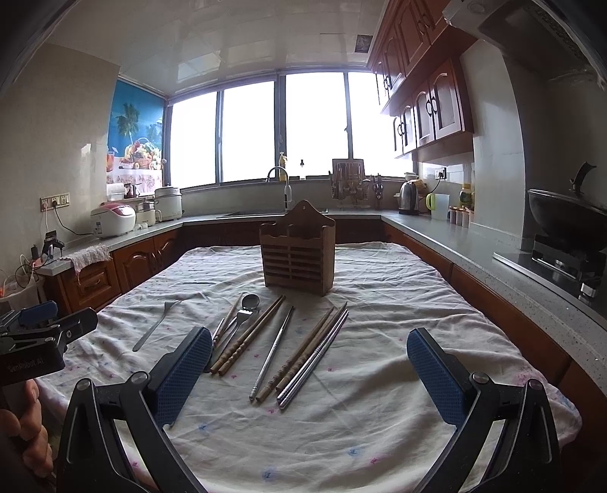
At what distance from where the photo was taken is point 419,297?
0.425 metres

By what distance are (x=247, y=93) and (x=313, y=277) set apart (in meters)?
2.393

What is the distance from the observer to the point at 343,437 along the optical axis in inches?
6.48

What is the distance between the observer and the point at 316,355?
0.285 meters

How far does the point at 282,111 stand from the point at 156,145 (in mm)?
1403

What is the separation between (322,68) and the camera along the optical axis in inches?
69.51

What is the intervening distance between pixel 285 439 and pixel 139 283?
1358mm

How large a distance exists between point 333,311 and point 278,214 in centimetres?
123.2

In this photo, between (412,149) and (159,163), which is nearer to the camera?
(412,149)

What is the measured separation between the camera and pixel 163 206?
1.691 m

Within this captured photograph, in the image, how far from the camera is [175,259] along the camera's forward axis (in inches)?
58.15

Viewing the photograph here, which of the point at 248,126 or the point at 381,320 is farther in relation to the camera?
the point at 248,126

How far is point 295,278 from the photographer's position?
484 mm

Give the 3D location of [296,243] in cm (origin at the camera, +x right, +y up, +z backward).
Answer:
(-2.3, 3.3, -45.7)

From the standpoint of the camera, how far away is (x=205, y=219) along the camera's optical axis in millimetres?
1673

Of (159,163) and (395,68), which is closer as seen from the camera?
(395,68)

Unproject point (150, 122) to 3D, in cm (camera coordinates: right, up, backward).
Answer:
(-165.9, 145.1, -171.3)
